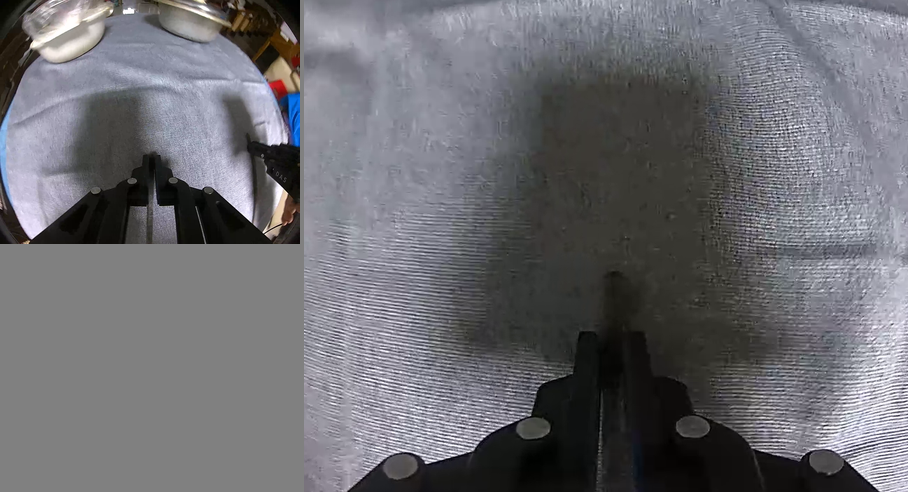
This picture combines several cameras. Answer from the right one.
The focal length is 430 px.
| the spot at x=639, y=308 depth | 13 centimeters |
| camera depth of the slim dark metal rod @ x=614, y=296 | 13 centimeters |
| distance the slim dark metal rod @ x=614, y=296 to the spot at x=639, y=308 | 1 centimeter |
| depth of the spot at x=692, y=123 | 14 centimeters |
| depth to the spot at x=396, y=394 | 13 centimeters |
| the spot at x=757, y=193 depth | 14 centimeters |
